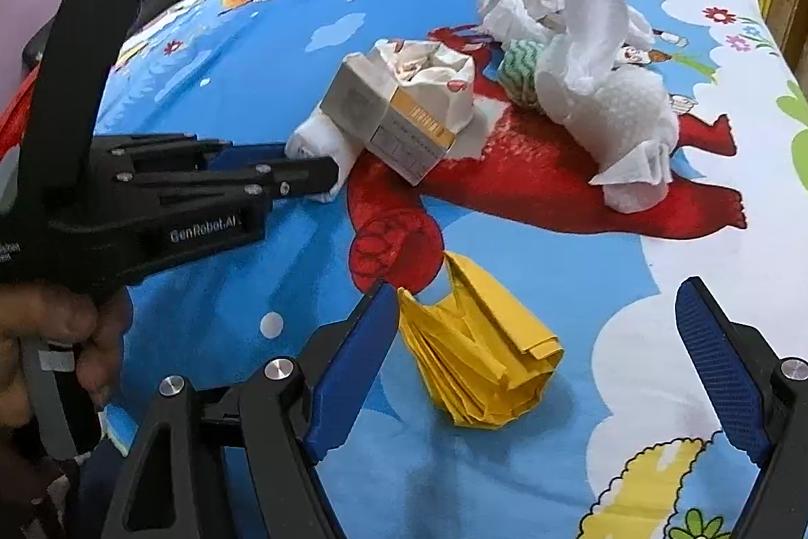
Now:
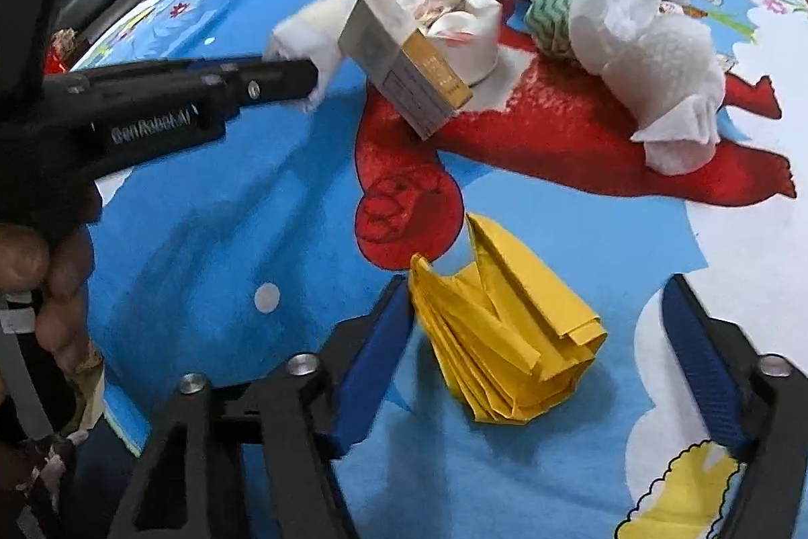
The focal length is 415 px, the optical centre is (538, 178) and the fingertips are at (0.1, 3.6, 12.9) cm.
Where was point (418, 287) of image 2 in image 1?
[404, 315]
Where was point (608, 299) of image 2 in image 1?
[566, 323]
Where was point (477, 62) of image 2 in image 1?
[458, 111]
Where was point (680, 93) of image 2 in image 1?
[634, 140]
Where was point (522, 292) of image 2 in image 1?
[491, 316]
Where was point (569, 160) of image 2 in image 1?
[537, 202]
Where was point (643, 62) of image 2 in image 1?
[600, 114]
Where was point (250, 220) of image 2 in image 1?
[253, 257]
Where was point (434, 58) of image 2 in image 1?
[418, 109]
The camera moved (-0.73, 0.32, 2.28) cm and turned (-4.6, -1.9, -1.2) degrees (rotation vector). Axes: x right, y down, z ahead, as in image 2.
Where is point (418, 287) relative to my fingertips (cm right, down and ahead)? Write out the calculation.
In image 1: (404, 315)
Lens distortion: too large to triangulate
Depth ~ 11.5 cm
Right of the camera ~ -3.5 cm
Down from the camera ~ 3.2 cm
Offset = (right, down, depth) - fingertips = (-3.5, 3.2, 11.5) - (0.1, 3.6, 12.9) = (-3.6, -0.4, -1.4) cm
Is that point where the fingertips would close? maybe
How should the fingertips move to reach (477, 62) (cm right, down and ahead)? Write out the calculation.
In image 1: (458, 111)
Lens distortion: too large to triangulate
Depth ~ 20.3 cm
Right of the camera ~ -3.1 cm
Down from the camera ~ -5.8 cm
Offset = (right, down, depth) - fingertips = (-3.1, -5.8, 20.3) - (0.1, 3.6, 12.9) = (-3.2, -9.4, 7.4) cm
Is that point where the fingertips would close? no
